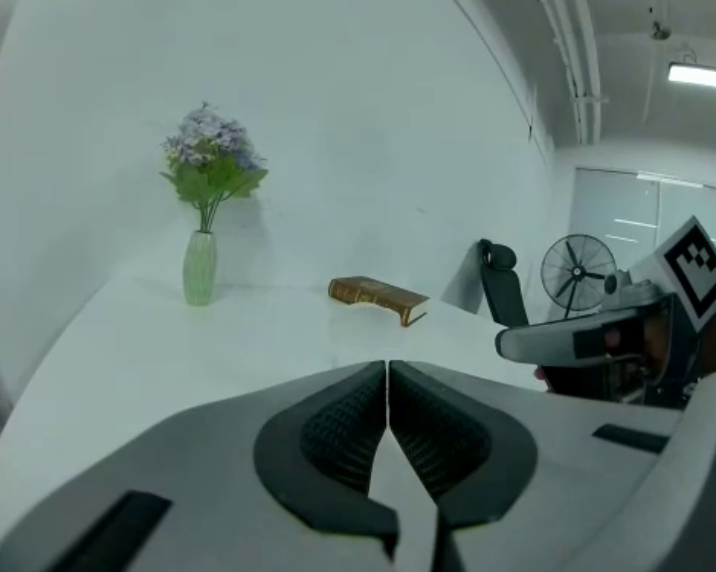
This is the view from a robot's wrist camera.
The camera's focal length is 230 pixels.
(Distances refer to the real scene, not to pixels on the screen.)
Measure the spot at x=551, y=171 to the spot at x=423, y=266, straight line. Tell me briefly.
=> approx 292.0cm
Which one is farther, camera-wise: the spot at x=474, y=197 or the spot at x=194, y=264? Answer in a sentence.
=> The spot at x=474, y=197, it's more distant.
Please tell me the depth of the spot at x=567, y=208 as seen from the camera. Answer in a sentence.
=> I'd say 214.9cm.
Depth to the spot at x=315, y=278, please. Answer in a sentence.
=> It's 64.4cm away.
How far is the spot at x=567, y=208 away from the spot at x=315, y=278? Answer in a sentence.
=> I get 331.6cm.
